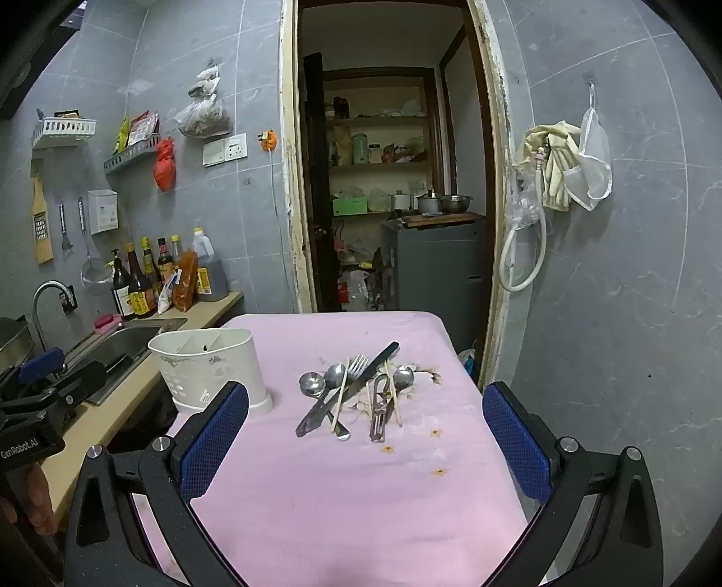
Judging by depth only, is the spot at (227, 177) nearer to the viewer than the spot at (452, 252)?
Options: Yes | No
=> Yes
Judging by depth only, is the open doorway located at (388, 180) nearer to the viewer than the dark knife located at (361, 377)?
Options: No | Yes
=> No
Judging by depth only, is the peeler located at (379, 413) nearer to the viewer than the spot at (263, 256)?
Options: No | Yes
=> Yes
